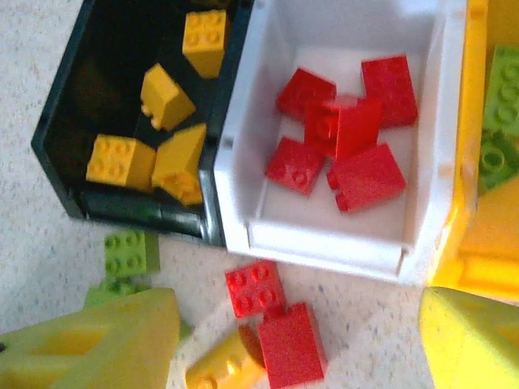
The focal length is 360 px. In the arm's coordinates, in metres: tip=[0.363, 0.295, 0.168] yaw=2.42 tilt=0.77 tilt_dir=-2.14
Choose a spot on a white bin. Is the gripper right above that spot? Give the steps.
White bin: pixel (328, 236)
Where the gripper would land: (331, 293)
Error right in the image ≈ 0.002 m
Error up in the image ≈ 0.032 m
Image right, in the arm's axes = (cos(yaw), sin(yaw)) = (cos(2.42), sin(2.42)) = (-0.751, 0.661)
Image up, in the arm's axes = (-sin(yaw), cos(yaw)) = (-0.661, -0.751)
Move = error right × image right + error up × image up = 0.002 × (-0.751, 0.661) + 0.032 × (-0.661, -0.751) = (-0.023, -0.023) m
New position = tip + move = (0.363, 0.295) + (-0.023, -0.023) = (0.340, 0.272) m
Distance to move = √((-0.023)² + (-0.023)²) = 0.033 m
Lined up (within 0.02 m)? 0.033 ≥ 0.02, so no
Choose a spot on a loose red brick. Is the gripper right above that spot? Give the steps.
Loose red brick: pixel (291, 343)
Where the gripper would land: (331, 293)
Error right in the image ≈ -0.022 m
Error up in the image ≈ -0.028 m
Image right, in the arm's axes = (cos(yaw), sin(yaw)) = (cos(2.42), sin(2.42)) = (-0.751, 0.661)
Image up, in the arm's axes = (-sin(yaw), cos(yaw)) = (-0.661, -0.751)
Move = error right × image right + error up × image up = -0.022 × (-0.751, 0.661) + (-0.028) × (-0.661, -0.751) = (0.035, 0.006) m
New position = tip + move = (0.363, 0.295) + (0.035, 0.006) = (0.398, 0.301) m
Distance to move = √(0.035² + 0.006²) = 0.036 m
Lined up (within 0.02 m)? 0.036 ≥ 0.02, so no
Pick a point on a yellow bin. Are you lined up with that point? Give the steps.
Yellow bin: pixel (496, 272)
Where the gripper would land: (331, 293)
Error right in the image ≈ 0.091 m
Error up in the image ≈ 0.011 m
Image right, in the arm's axes = (cos(yaw), sin(yaw)) = (cos(2.42), sin(2.42)) = (-0.751, 0.661)
Image up, in the arm's axes = (-sin(yaw), cos(yaw)) = (-0.661, -0.751)
Move = error right × image right + error up × image up = 0.091 × (-0.751, 0.661) + 0.011 × (-0.661, -0.751) = (-0.076, 0.052) m
New position = tip + move = (0.363, 0.295) + (-0.076, 0.052) = (0.287, 0.347) m
Distance to move = √((-0.076)² + 0.052²) = 0.092 m
Lined up (within 0.02 m)? 0.092 ≥ 0.02, so no
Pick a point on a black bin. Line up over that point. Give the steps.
Black bin: pixel (56, 143)
Where the gripper would land: (331, 293)
Error right in the image ≈ -0.165 m
Error up in the image ≈ 0.091 m
Image right, in the arm's axes = (cos(yaw), sin(yaw)) = (cos(2.42), sin(2.42)) = (-0.751, 0.661)
Image up, in the arm's axes = (-sin(yaw), cos(yaw)) = (-0.661, -0.751)
Move = error right × image right + error up × image up = -0.165 × (-0.751, 0.661) + 0.091 × (-0.661, -0.751) = (0.064, -0.177) m
New position = tip + move = (0.363, 0.295) + (0.064, -0.177) = (0.427, 0.118) m
Distance to move = √(0.064² + (-0.177)²) = 0.188 m
Lined up before the move (within 0.02 m)? 0.188 ≥ 0.02, so no
